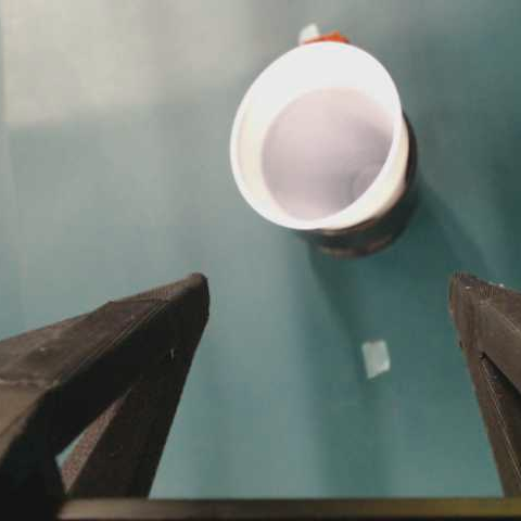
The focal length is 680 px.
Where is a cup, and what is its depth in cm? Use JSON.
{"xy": [323, 151], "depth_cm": 33.5}
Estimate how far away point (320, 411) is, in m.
0.343
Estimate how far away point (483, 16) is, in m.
0.376
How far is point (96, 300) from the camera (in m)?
0.370
